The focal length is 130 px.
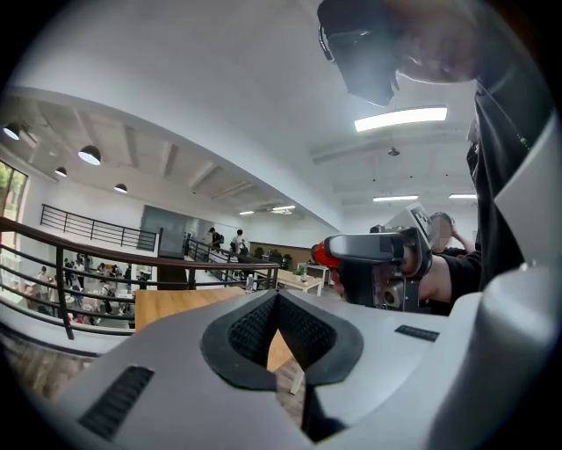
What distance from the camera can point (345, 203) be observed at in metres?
4.663

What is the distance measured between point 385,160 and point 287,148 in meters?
2.304

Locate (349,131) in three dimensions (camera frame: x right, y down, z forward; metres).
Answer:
(1.325, -1.812, 2.064)

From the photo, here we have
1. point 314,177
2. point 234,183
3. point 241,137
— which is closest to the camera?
point 241,137

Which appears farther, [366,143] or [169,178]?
[169,178]

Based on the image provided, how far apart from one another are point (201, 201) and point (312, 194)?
555.2 centimetres

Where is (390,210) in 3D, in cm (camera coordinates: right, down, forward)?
(382.5, -52.8, 381.6)

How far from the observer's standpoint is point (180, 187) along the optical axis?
5.162 m

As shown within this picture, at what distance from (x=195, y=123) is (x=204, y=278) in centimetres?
374.8

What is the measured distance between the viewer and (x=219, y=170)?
412.4 cm

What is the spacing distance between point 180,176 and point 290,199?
5.244 metres

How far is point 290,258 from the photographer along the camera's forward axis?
5991 millimetres

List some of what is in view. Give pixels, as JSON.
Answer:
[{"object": "strawberry", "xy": [323, 256]}]

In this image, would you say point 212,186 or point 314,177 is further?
point 212,186

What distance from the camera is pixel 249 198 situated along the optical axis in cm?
605.0

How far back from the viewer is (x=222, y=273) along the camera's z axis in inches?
134.55

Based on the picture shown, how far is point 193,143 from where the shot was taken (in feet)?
3.566

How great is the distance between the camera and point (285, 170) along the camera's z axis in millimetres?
2228
